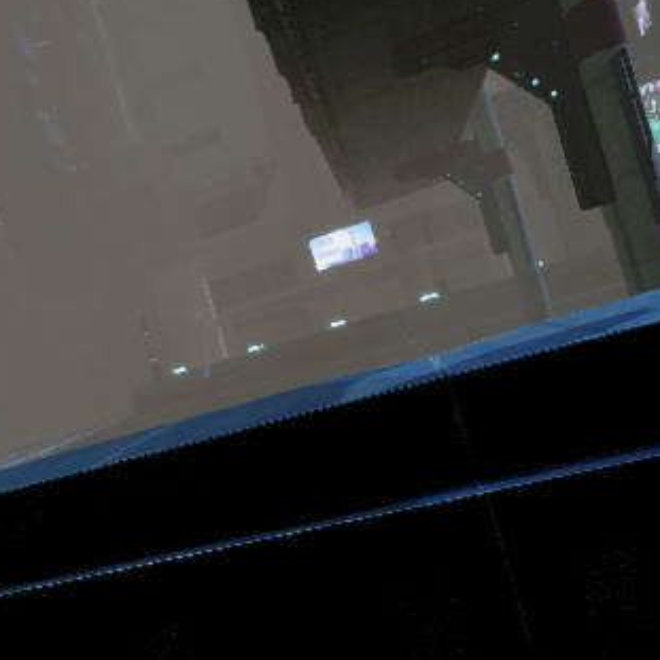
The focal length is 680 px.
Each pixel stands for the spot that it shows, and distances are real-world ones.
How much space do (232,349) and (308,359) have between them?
16.9m

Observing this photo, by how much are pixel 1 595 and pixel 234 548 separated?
95cm

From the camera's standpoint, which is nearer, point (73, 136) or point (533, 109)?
point (533, 109)

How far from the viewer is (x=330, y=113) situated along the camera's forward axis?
788 inches

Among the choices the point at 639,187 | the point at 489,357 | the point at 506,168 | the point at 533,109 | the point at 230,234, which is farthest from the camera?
the point at 230,234

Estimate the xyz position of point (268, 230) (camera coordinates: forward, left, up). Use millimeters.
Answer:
(59363, 5696, 8554)

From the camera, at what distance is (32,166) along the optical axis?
189 ft

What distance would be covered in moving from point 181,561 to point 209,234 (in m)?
59.9

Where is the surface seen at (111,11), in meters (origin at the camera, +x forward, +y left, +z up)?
(63.01, 20.91, 30.04)

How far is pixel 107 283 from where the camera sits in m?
60.7

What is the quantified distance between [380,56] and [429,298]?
29.3 metres

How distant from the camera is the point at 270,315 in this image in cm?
5962

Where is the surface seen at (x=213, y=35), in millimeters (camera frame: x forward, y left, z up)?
(59303, 10482, 25509)

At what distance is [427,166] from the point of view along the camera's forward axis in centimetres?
3020

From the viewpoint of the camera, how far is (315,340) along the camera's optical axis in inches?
1768

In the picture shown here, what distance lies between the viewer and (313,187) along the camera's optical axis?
59.0 meters

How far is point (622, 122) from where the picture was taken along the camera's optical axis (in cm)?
1518

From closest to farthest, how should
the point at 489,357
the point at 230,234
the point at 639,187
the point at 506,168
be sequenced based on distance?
1. the point at 489,357
2. the point at 639,187
3. the point at 506,168
4. the point at 230,234

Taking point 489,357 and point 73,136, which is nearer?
point 489,357

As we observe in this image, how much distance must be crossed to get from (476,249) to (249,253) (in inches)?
735

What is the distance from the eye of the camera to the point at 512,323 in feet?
141

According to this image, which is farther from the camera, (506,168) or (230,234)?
(230,234)

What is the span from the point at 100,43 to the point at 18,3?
1292 cm
